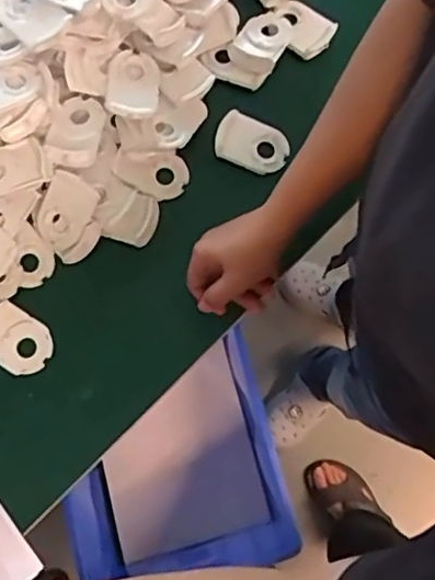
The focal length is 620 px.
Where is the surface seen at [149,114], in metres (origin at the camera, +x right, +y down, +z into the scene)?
(-0.075, -0.193, 0.673)

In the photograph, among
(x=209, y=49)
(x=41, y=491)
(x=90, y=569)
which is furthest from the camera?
(x=90, y=569)

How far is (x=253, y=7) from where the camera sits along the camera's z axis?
728mm

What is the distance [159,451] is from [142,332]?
0.829 meters

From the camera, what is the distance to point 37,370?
2.157ft

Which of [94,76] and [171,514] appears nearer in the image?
[94,76]

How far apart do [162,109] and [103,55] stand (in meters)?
0.088

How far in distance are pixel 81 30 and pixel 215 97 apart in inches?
6.47

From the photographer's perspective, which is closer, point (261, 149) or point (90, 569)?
point (261, 149)

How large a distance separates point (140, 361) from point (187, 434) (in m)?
0.827

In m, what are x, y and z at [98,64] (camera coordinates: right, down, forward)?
(-0.132, -0.249, 0.669)

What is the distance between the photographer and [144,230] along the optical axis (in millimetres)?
683

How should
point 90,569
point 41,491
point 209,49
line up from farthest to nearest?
1. point 90,569
2. point 209,49
3. point 41,491

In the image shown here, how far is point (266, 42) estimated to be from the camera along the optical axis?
2.364ft

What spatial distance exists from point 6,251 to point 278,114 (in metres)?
0.341

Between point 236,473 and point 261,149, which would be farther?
point 236,473

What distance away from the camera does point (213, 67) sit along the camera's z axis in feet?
2.370

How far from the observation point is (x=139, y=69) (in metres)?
0.680

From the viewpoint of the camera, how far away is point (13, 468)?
64.3 centimetres

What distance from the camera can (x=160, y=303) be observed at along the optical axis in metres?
0.675

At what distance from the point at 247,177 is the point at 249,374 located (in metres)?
0.831

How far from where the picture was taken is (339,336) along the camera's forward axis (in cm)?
151.1

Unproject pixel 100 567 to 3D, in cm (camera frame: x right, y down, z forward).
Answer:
(-25.2, 59.2, 136.6)
